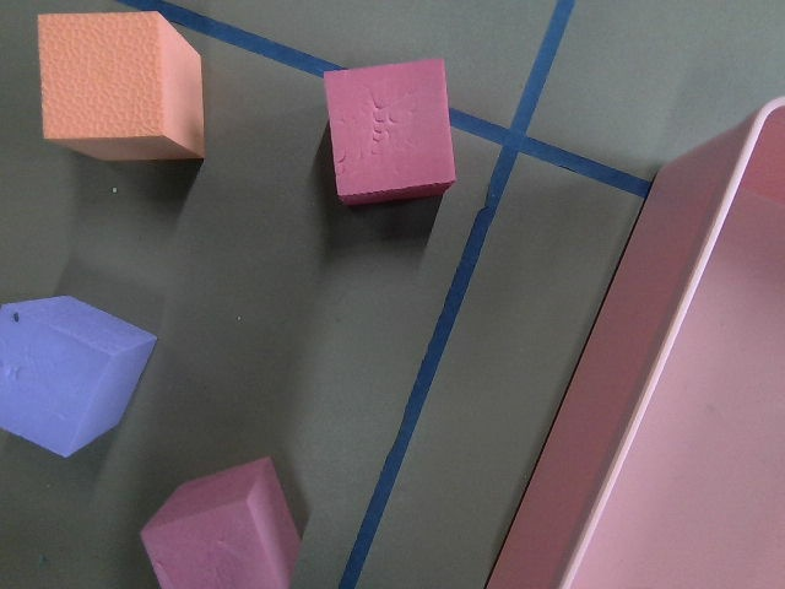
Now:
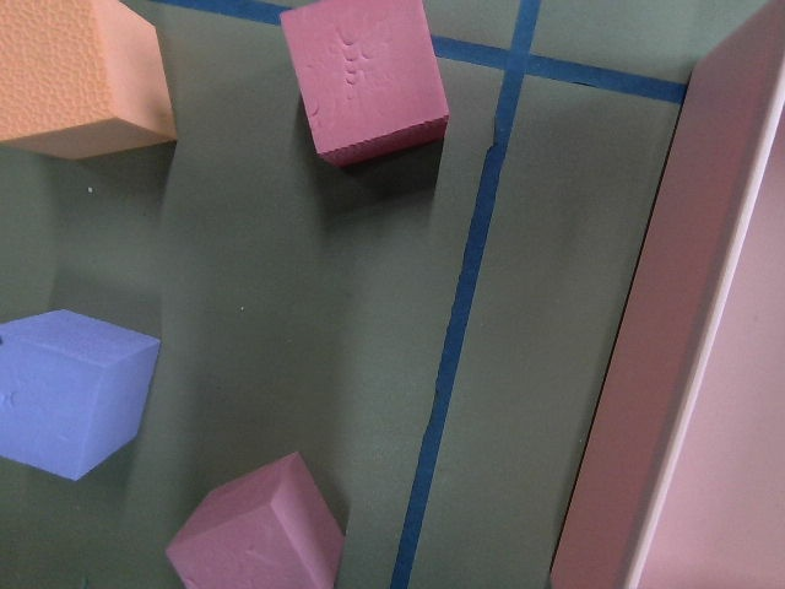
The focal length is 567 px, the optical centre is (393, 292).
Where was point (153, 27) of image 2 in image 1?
[199, 56]
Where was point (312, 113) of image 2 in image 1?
[338, 160]
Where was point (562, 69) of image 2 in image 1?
[551, 153]
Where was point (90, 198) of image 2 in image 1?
[112, 197]
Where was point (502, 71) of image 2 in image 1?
[500, 146]
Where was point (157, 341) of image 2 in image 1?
[154, 338]
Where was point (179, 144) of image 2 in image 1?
[205, 162]
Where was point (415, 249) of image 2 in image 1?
[404, 287]
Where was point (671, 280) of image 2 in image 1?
[620, 346]
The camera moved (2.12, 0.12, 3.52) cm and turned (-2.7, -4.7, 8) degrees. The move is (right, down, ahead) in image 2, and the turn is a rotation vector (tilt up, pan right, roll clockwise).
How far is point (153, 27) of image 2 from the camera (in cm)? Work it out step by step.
Match in image 1: (199, 56)
Lens distortion: small
Corrected for the turn = (199, 56) rotated by (2.7, 4.7, -8) degrees = (214, 57)
Shift in x = 214 - 153 = 61 px
Pixels from centre = 214 - 393 = -179 px
Depth = (focal length * move right - pixels from centre * move ahead) / shift = (567 * 2.12 - (-179) * 3.52) / 61 = (1202.04 - (-630.08)) / 61 = 1832.12 / 61 = 30.0 cm
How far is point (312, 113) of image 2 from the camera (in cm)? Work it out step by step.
Match in image 1: (338, 160)
Lens distortion: small
Corrected for the turn = (338, 160) rotated by (2.7, 4.7, -8) degrees = (364, 138)
Shift in x = 364 - 312 = 52 px
Pixels from centre = 364 - 393 = -29 px
Depth = (focal length * move right - pixels from centre * move ahead) / shift = (567 * 2.12 - (-29) * 3.52) / 52 = (1202.04 - (-102.08)) / 52 = 1304.12 / 52 = 25.1 cm
